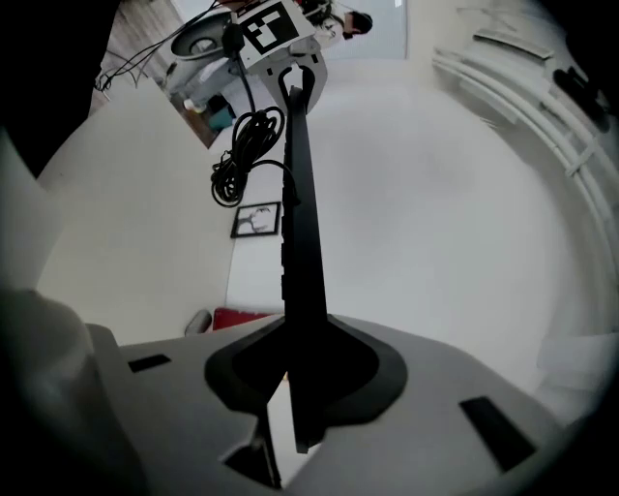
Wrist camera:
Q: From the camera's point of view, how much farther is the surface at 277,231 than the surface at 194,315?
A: About 188 millimeters.
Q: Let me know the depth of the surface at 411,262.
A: Roughly 390 millimeters.
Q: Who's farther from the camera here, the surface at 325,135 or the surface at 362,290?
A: The surface at 325,135, I'd say.
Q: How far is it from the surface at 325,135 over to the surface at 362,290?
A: Roughly 825 millimeters.
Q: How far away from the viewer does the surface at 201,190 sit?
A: Depth: 398 millimeters.
